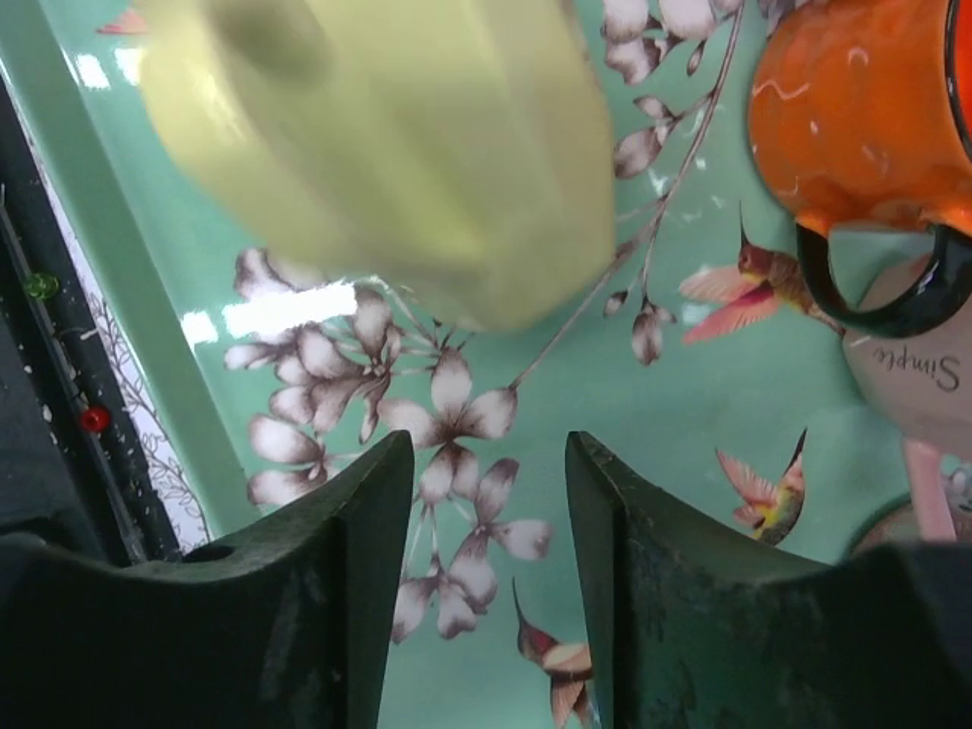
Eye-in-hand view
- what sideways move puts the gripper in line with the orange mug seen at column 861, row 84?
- Right by 9.7 cm
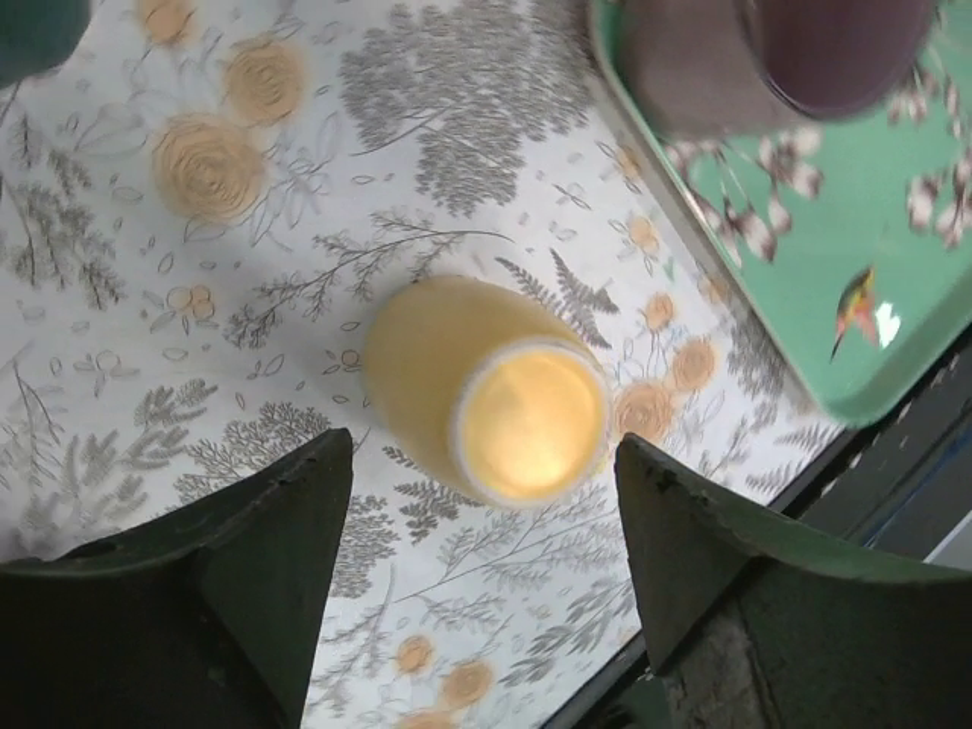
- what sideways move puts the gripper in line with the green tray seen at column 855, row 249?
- Right by 21.6 cm
